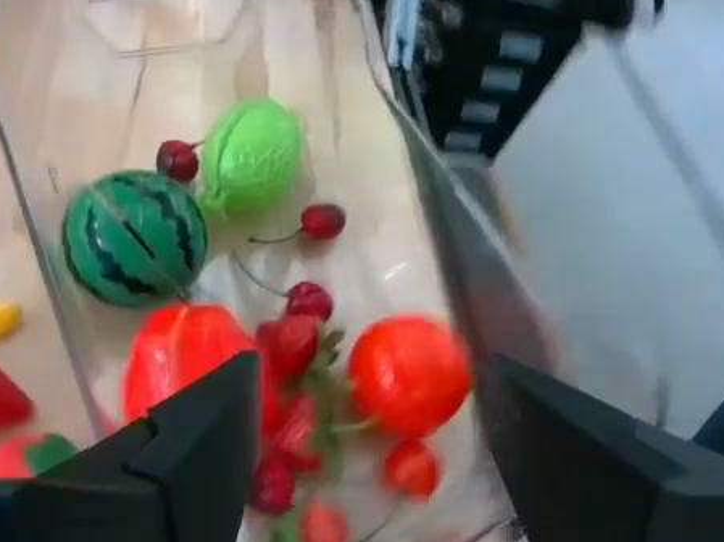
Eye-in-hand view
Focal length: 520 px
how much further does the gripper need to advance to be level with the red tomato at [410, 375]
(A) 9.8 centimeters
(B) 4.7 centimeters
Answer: A
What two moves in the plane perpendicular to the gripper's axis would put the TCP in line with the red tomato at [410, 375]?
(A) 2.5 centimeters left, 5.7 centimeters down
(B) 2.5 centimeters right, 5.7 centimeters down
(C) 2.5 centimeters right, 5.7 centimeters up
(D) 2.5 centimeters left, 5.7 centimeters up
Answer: B
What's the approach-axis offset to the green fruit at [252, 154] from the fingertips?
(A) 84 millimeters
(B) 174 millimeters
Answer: B
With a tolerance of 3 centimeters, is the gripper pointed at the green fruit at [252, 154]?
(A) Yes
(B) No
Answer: B
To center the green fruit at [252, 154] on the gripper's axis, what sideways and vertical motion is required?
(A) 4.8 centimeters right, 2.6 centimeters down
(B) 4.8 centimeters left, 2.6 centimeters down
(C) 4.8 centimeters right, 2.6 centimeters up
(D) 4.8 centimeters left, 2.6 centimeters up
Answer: D
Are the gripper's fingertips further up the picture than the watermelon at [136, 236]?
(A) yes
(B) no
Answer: B
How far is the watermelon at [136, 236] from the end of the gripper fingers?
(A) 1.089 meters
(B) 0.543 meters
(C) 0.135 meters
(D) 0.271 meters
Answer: C
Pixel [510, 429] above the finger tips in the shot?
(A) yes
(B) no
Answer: B
